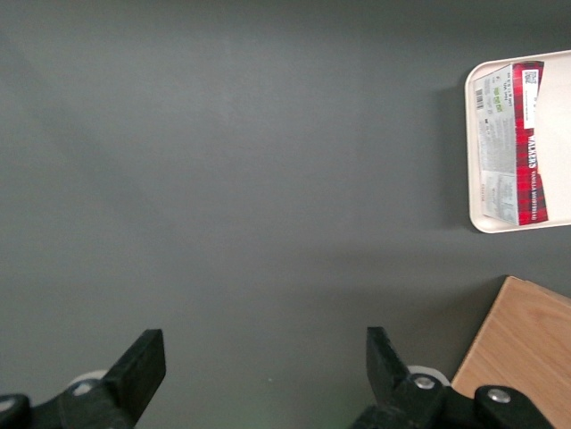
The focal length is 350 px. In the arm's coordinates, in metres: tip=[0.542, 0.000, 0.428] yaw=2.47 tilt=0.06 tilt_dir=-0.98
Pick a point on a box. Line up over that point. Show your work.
Box: at (514, 143)
Spot straight below the gripper: (293, 214)
Offset right in the image ≈ 0.295 m
Offset up in the image ≈ 0.105 m
Image right, in the arm's axes = (cos(yaw), sin(yaw)) = (cos(2.47), sin(2.47)) = (-0.783, 0.622)
Image up, in the arm's axes = (-sin(yaw), cos(yaw)) = (-0.622, -0.783)
Move = offset right × image right + offset up × image up = 0.295 × (-0.783, 0.622) + 0.105 × (-0.622, -0.783) = (-0.296, 0.101) m
Goal = tip + move = (0.542, 0.000) + (-0.296, 0.101) = (0.246, 0.101) m
Distance to move = √((-0.296)² + 0.101²) = 0.313 m
Lined up before the move (within 0.02 m)? 0.313 ≥ 0.02, so no
